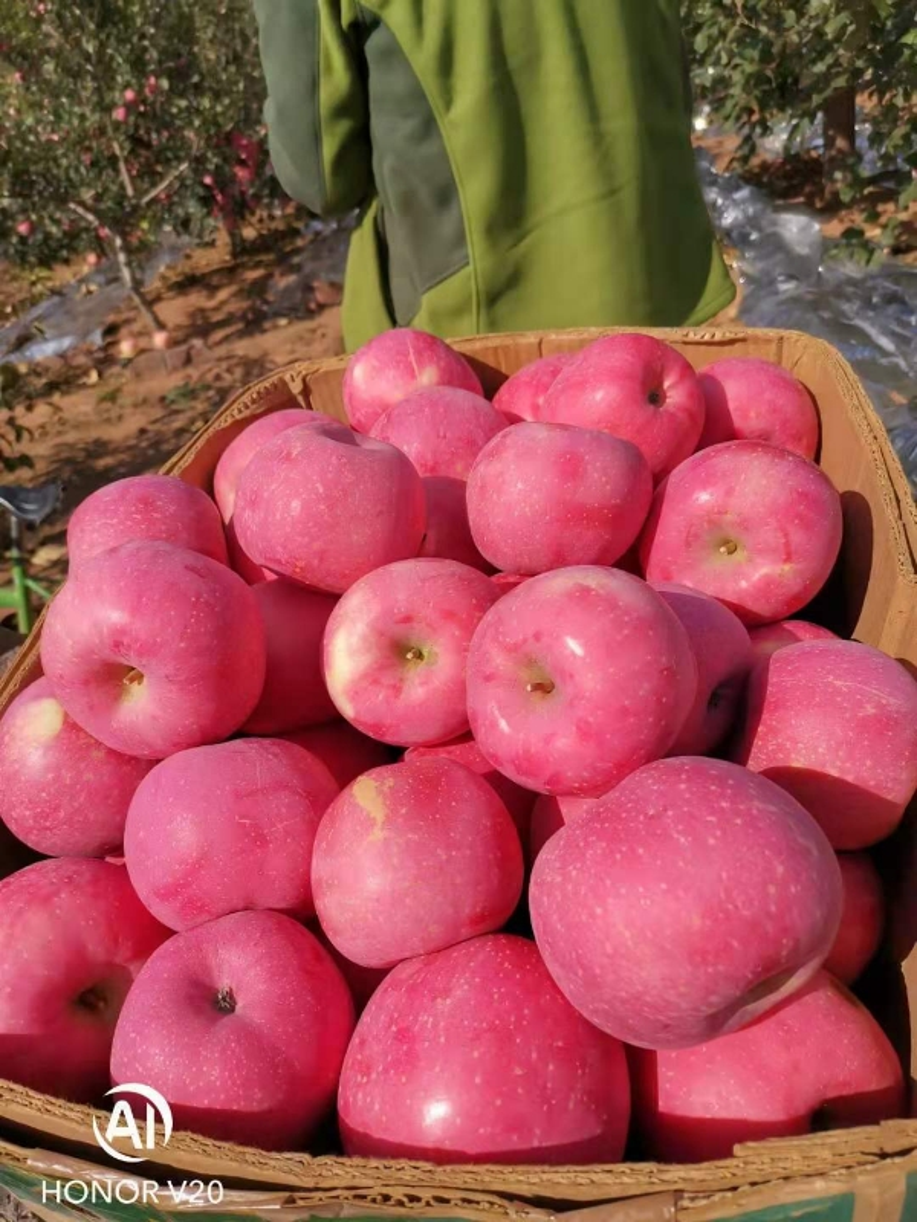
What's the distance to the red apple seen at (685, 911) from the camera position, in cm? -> 37.0
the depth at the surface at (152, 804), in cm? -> 46.0
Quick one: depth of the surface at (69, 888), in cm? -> 47.3
